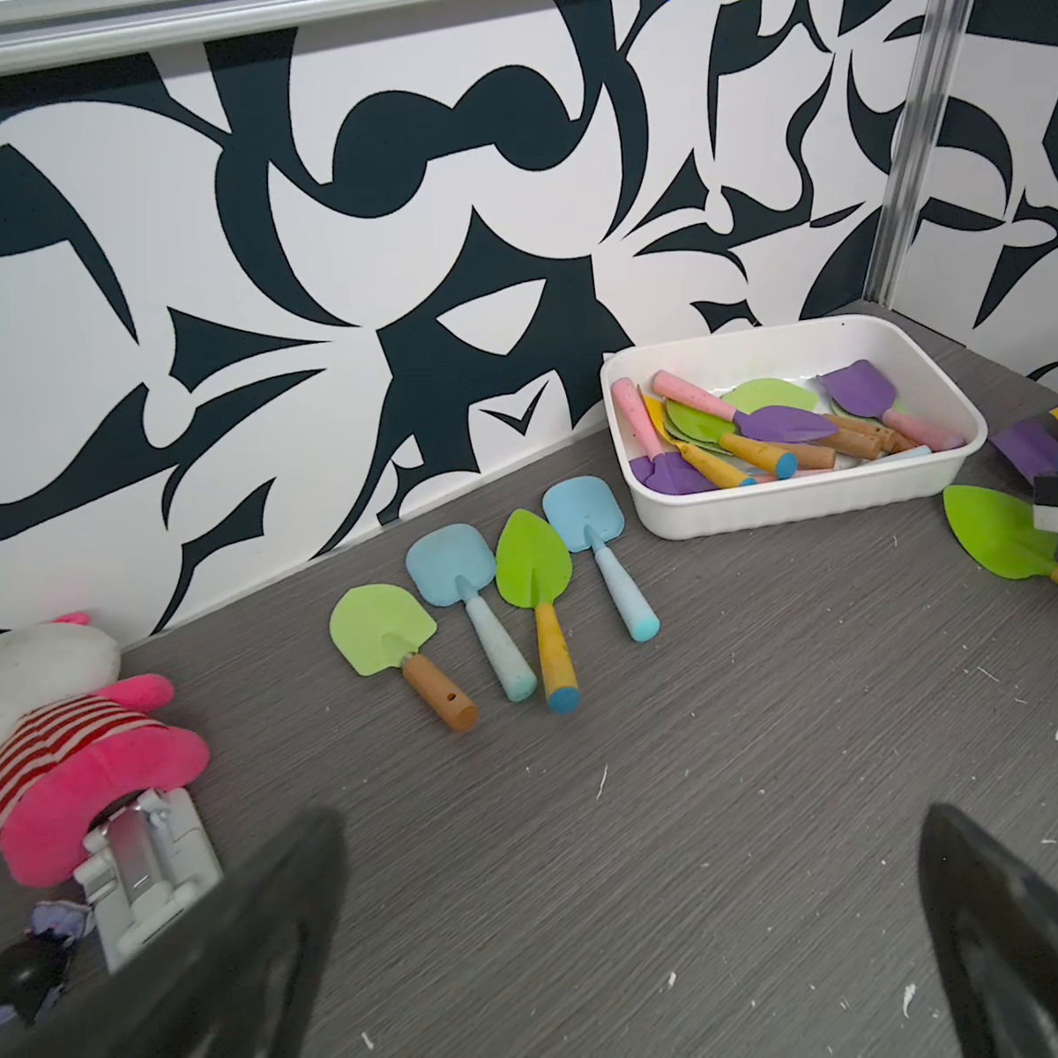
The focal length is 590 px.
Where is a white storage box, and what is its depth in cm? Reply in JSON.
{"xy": [798, 350], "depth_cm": 71.2}
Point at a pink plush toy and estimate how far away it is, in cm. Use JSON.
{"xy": [33, 740], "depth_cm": 38.3}
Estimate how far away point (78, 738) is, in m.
0.385
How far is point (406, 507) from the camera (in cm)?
64.7
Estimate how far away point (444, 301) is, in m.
0.558
